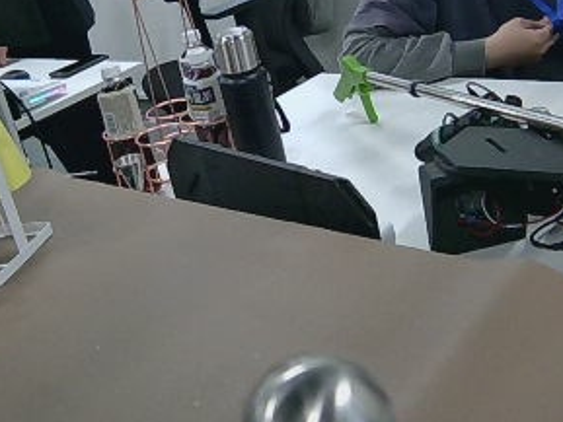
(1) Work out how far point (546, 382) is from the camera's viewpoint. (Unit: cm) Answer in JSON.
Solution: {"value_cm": 67.0}
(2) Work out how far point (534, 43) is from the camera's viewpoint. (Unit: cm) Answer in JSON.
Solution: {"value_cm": 155.8}
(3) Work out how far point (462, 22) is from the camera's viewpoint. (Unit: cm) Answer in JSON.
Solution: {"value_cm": 166.0}
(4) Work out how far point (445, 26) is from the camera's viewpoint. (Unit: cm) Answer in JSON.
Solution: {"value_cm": 167.0}
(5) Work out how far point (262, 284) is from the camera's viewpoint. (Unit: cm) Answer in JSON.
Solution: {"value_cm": 88.6}
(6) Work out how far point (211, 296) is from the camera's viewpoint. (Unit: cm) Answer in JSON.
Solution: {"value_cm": 88.8}
